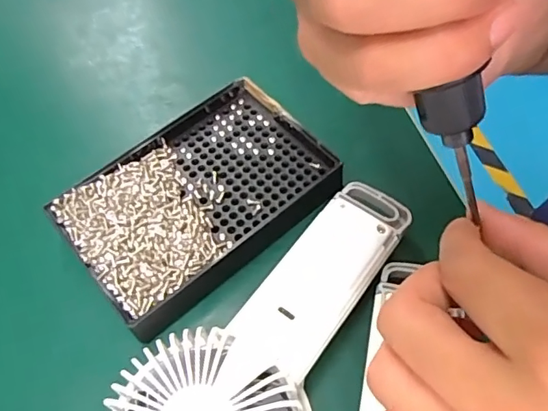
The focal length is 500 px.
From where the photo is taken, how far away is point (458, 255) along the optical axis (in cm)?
16.4

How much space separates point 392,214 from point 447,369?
4.57 inches

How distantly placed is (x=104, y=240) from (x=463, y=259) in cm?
17.1

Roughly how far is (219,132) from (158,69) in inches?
3.29

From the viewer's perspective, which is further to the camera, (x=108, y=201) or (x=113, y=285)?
(x=108, y=201)

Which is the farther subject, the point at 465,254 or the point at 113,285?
the point at 113,285

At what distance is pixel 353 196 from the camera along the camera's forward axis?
0.875ft

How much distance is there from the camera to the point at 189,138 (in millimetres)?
297

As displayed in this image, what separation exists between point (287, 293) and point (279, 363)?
32 mm

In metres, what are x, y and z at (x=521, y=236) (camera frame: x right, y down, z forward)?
(0.090, 0.011, 0.183)

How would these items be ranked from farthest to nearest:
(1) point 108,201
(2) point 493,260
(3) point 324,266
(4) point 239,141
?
(4) point 239,141 > (1) point 108,201 > (3) point 324,266 > (2) point 493,260

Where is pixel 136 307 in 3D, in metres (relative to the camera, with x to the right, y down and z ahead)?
(-0.064, 0.047, 0.235)

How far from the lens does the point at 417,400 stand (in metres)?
0.161

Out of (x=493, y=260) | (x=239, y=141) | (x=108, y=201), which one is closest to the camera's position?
(x=493, y=260)

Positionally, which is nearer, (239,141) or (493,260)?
(493,260)

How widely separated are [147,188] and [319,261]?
0.102 meters

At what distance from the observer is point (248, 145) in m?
0.291

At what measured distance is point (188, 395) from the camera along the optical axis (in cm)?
19.5

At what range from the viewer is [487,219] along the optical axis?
193mm

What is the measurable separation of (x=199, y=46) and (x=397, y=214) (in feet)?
0.608

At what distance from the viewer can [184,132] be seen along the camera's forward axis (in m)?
0.299

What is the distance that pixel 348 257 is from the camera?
23.7 centimetres

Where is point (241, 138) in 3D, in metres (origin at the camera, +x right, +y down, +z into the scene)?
(-0.019, -0.039, 0.295)
